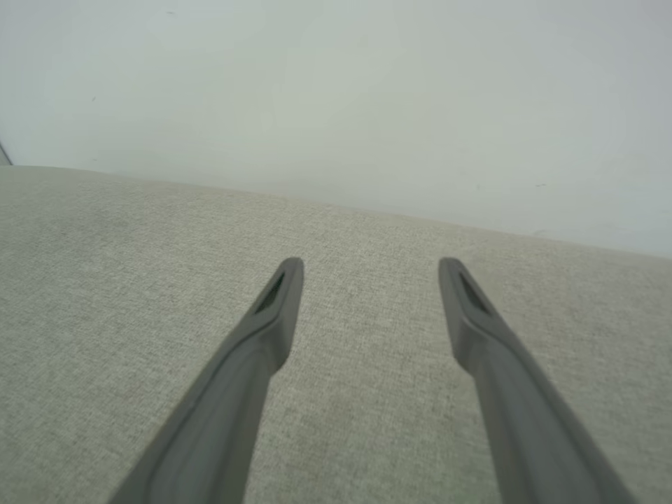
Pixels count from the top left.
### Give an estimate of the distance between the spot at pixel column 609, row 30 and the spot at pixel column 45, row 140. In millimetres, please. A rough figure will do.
914mm

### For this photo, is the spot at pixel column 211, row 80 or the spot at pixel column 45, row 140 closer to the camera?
the spot at pixel column 211, row 80

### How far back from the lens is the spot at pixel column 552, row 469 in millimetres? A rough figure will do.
51mm

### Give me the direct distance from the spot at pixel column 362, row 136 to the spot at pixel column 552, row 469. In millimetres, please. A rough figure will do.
433mm

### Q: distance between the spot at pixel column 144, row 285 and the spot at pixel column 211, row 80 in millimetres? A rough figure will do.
365mm

